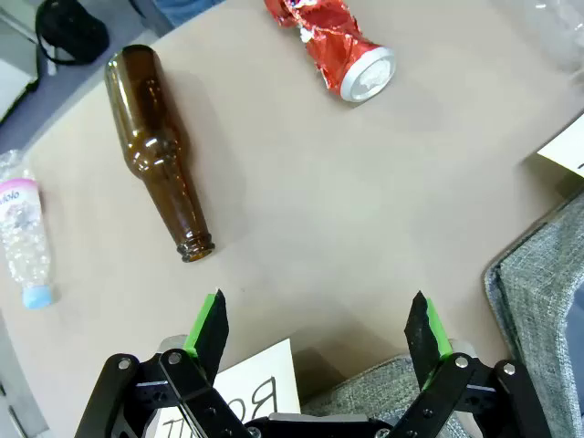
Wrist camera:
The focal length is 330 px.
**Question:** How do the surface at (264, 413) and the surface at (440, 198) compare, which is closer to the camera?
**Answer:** the surface at (264, 413)

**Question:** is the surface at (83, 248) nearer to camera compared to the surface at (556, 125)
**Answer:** nope

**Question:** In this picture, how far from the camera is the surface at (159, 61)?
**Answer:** 25.8 centimetres

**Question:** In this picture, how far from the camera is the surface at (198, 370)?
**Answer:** 9.1 centimetres

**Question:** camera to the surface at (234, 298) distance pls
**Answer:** 24.9 centimetres

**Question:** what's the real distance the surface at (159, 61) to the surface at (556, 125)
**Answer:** 36.1 centimetres

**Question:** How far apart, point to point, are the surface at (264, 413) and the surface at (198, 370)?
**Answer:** 11.4 centimetres

